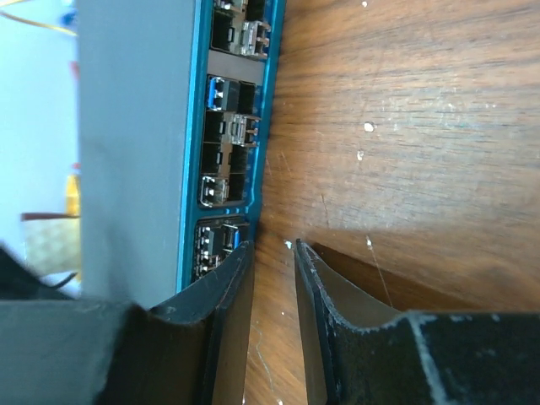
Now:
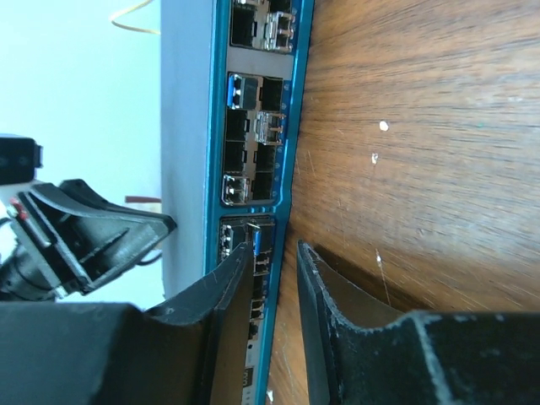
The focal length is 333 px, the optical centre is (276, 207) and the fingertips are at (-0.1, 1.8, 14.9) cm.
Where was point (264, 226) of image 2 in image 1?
[241, 226]
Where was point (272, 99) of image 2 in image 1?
[244, 103]
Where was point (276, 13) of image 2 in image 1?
[254, 21]
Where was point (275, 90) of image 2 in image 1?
[248, 94]
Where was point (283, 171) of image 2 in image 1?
[254, 172]
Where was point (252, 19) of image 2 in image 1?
[229, 25]
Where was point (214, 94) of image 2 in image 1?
[196, 95]
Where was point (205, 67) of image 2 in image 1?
[181, 68]
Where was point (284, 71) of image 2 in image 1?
[256, 76]
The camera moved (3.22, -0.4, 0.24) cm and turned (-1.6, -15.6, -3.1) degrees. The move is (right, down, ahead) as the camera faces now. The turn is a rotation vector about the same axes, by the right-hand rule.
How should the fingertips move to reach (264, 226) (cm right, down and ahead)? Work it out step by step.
In image 1: (241, 226)
Lens distortion: small
With the camera's turn undone = (241, 226) rotated by (1.6, 15.6, 3.1) degrees = (332, 217)
Shift in x = 332 − 264 = 68 px
Pixels from centre = 332 − 276 = 56 px
Depth = (focal length × move right − pixels from centre × move ahead) / shift = (333 × 3.22 − 56 × 0.24) / 68 = (1072.26 − 13.44) / 68 = 1058.82 / 68 = 15.6 cm
Right of the camera = (x − centre x) × depth / focal length = (264 − 276) × 15.6 / 333 = -0.6 cm
Down from the camera = (y − centre y) × depth / focal length = (226 − 207) × 15.6 / 333 = 0.9 cm
From the fingertips = (right, down, depth) − fingertips = (-0.6, 0.9, 15.6) − (-0.1, 1.8, 14.9) = (-0.5, -0.9, 0.7) cm
Would the fingertips close on that exact spot? maybe
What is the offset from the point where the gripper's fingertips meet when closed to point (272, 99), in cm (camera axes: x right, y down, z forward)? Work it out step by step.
In image 1: (244, 103)
Lens distortion: small
With the camera's turn undone = (244, 103) rotated by (1.6, 15.6, 3.1) degrees = (342, 92)
Shift in x = 342 − 272 = 70 px
Pixels from centre = 342 − 276 = 66 px
Depth = (focal length × move right − pixels from centre × move ahead) / shift = (333 × 3.22 − 66 × 0.24) / 70 = (1072.26 − 15.84) / 70 = 1056.42 / 70 = 15.1 cm
Right of the camera = (x − centre x) × depth / focal length = (272 − 276) × 15.1 / 333 = -0.2 cm
Down from the camera = (y − centre y) × depth / focal length = (99 − 207) × 15.1 / 333 = -4.9 cm
From the fingertips = (right, down, depth) − fingertips = (-0.2, -4.9, 15.1) − (-0.1, 1.8, 14.9) = (-0.1, -6.7, 0.2) cm
Would the fingertips close on that exact spot? no
